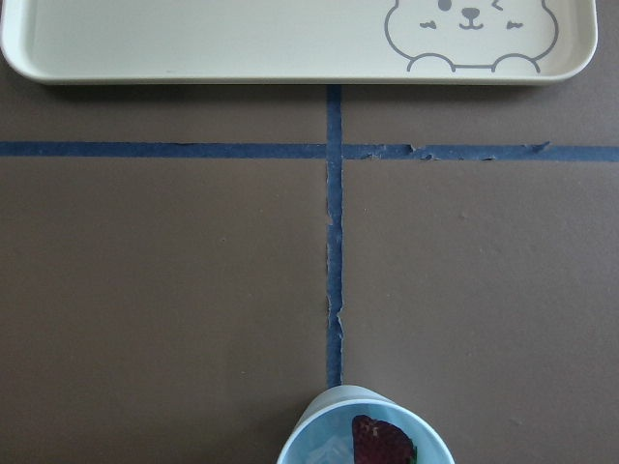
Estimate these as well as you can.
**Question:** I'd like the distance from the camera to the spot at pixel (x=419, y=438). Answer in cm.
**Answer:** The depth is 20.3 centimeters.

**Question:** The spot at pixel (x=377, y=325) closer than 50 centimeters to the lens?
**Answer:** yes

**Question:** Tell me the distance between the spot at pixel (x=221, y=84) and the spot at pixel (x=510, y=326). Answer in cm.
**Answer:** Straight line: 23.5 centimeters.

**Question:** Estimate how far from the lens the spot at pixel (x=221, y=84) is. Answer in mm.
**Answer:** Close to 291 millimeters.

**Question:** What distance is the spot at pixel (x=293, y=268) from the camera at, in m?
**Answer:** 0.276 meters or so.

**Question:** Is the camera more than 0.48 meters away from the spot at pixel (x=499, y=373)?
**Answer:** no

